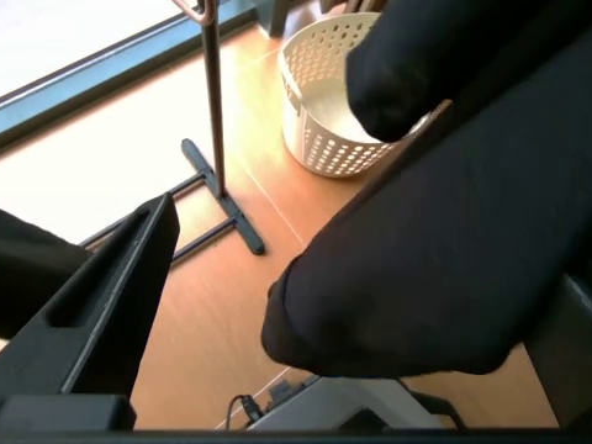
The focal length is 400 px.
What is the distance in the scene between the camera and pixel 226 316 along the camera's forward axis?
1066 mm

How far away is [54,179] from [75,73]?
12.79 inches

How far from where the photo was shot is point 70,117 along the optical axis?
1152mm

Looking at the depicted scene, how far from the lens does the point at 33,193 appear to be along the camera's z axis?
1069 mm

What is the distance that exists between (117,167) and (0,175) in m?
0.301

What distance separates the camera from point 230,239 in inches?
44.37

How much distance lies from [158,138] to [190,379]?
674 mm

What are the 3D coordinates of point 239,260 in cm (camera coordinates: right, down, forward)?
(-15.5, 10.8, 111.7)

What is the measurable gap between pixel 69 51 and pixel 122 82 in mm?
162

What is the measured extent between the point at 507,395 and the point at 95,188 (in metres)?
1.255

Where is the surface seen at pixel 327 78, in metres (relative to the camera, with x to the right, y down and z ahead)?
(0.097, -0.436, 1.210)

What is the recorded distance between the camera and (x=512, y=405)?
1.059 meters

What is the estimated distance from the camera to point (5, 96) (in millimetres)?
1100

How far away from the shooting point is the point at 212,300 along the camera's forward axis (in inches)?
42.25

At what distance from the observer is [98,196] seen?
3.580ft

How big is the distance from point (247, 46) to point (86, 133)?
583 mm

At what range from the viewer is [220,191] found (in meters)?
1.090

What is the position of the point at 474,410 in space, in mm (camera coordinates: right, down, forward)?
(474, 500, 1045)
